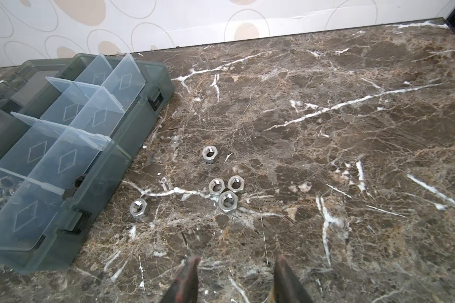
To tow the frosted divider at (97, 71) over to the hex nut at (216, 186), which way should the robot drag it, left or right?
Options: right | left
right
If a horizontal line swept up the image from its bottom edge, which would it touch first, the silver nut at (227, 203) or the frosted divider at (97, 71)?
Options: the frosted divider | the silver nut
the silver nut
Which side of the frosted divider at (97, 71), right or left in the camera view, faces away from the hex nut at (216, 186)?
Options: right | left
left
